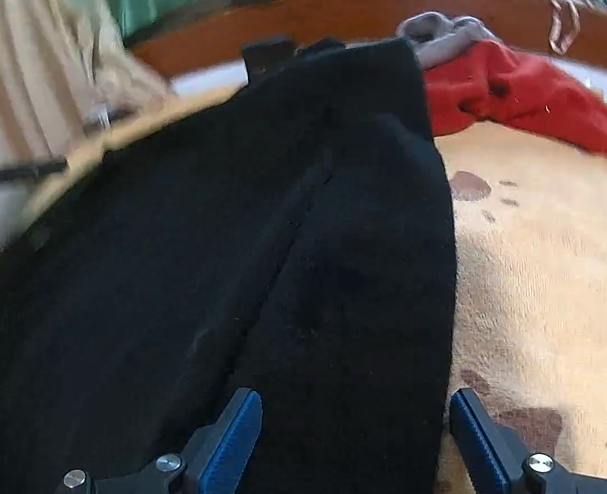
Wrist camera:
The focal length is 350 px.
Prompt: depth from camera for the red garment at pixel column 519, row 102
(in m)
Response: 0.266 m

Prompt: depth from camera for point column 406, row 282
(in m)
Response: 0.145 m

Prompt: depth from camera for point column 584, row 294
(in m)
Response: 0.131 m

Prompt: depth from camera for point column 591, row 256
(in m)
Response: 0.150 m

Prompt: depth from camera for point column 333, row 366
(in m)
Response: 0.124 m

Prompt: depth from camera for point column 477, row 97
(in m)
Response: 0.278 m

